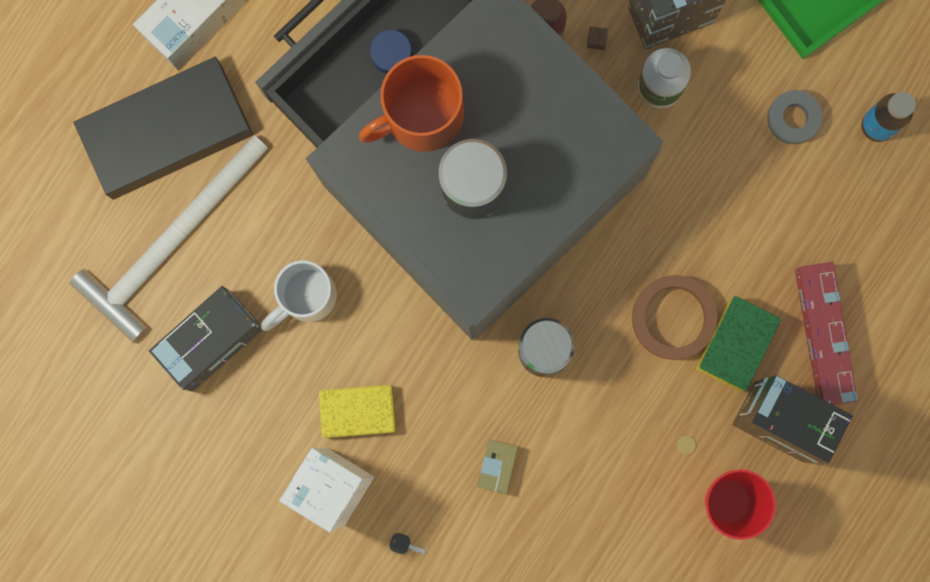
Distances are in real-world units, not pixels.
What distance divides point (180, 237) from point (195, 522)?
14.06 inches

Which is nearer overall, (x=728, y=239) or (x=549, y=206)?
(x=549, y=206)

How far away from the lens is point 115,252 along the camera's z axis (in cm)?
222.9

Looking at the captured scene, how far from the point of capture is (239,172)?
7.260 feet

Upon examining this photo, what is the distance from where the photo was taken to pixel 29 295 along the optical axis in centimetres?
222.6

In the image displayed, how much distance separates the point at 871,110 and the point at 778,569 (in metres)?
0.58

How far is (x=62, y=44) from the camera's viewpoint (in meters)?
2.25

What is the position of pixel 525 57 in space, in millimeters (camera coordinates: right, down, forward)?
(70, -268, 2022)

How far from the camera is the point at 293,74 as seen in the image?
206.2cm

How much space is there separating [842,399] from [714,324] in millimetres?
180

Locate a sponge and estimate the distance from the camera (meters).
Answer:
[738, 343], 2.163 meters

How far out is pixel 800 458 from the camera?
215.3cm

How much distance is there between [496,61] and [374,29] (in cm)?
18.8

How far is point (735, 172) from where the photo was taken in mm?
2223

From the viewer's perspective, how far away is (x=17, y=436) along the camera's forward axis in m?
2.21

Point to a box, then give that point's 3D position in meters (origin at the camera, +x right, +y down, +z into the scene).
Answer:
[497,466], at (0.040, 0.216, 2.168)

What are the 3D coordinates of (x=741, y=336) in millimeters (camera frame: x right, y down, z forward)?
(340, 56, 2163)
